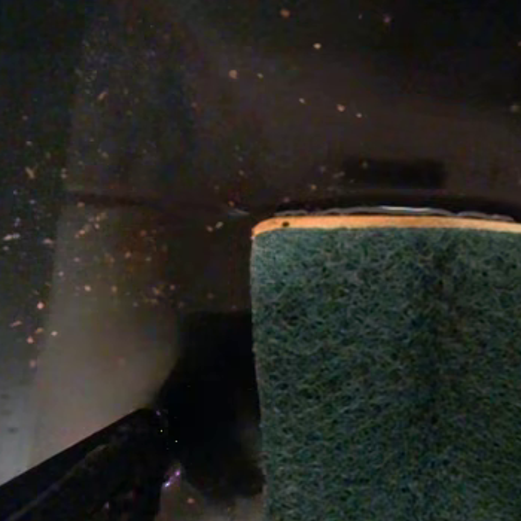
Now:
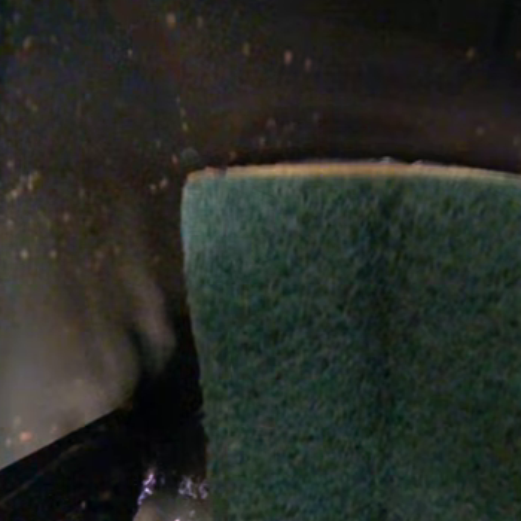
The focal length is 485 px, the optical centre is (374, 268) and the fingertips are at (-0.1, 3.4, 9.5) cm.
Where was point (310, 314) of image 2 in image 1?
[366, 364]
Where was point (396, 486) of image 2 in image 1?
out of view
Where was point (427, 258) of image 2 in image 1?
[479, 311]
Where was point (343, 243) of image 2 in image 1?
[399, 296]
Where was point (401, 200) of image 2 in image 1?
[455, 255]
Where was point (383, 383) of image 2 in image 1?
[430, 429]
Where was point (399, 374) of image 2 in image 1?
[446, 421]
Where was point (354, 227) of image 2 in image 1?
[410, 281]
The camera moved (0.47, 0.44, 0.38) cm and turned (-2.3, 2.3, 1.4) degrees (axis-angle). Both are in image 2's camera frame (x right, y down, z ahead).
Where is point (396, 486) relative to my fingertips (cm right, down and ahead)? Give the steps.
Same point in image 1: out of view, so can't triangulate
Depth by eye ≈ 8.6 cm
Right of the camera = (x - centre x) × depth / focal length = (396 - 374) × 8.6 / 485 = 0.4 cm
Down from the camera = (y - centre y) × depth / focal length = (486 - 268) × 8.6 / 485 = 3.9 cm
From the fingertips = (right, down, depth) - fingertips = (0.4, 3.9, 8.6) - (-0.1, 3.4, 9.5) = (0.5, 0.5, -0.9) cm
Between the fingers? yes
